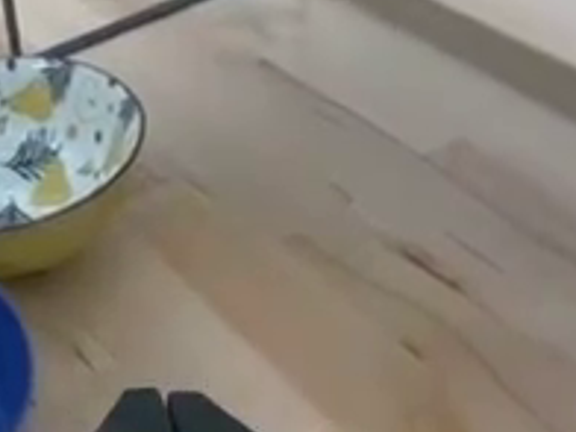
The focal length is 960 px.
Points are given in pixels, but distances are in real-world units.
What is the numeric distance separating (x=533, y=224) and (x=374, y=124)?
9.2 cm

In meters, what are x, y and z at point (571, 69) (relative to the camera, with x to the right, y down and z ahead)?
(0.060, -0.032, 0.233)

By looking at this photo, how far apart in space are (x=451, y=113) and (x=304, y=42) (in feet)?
0.311

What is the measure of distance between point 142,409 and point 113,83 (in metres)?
0.313

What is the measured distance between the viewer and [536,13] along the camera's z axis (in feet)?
0.822

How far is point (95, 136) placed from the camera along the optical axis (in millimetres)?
406

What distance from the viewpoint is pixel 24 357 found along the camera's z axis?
302 mm

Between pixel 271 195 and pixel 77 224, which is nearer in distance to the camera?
pixel 77 224

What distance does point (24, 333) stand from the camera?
302 mm

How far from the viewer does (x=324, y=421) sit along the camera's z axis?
1.105 ft

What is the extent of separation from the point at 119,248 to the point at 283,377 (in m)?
0.097

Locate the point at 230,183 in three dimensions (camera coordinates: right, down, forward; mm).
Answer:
(-28, -14, 438)

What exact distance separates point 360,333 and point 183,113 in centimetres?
16.6

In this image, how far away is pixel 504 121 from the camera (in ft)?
1.554

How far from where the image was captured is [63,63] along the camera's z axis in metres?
0.411

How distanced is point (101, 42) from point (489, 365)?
0.950 feet

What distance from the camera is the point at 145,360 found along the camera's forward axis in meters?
0.355

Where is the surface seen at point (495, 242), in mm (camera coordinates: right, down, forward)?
(79, 11, 410)

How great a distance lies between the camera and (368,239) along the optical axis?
1.342 ft
